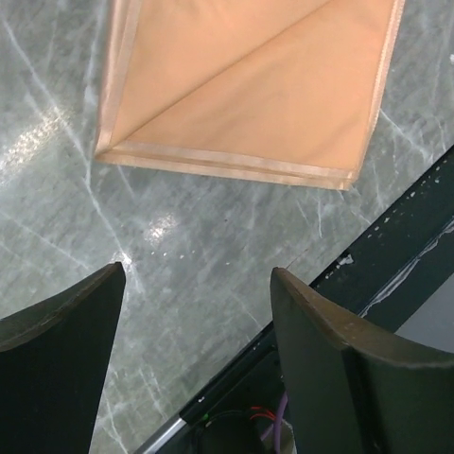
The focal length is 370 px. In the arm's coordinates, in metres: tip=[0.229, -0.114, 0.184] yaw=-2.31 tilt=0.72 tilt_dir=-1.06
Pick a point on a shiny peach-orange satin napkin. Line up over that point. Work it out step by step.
Shiny peach-orange satin napkin: at (261, 90)
Spot straight below the gripper: (151, 209)
Offset right in the image ≈ 0.093 m
Offset up in the image ≈ 0.100 m
Image right, in the arm's axes = (cos(yaw), sin(yaw)) = (cos(-2.31), sin(-2.31)) = (-0.674, -0.739)
Image up, in the arm's axes = (-sin(yaw), cos(yaw)) = (0.739, -0.674)
Move = offset right × image right + offset up × image up = 0.093 × (-0.674, -0.739) + 0.100 × (0.739, -0.674) = (0.011, -0.136) m
New position = tip + move = (0.229, -0.114) + (0.011, -0.136) = (0.240, -0.250) m
Distance to move = √(0.011² + (-0.136)²) = 0.136 m
Lined up before moving (within 0.02 m)? 0.136 ≥ 0.02, so no
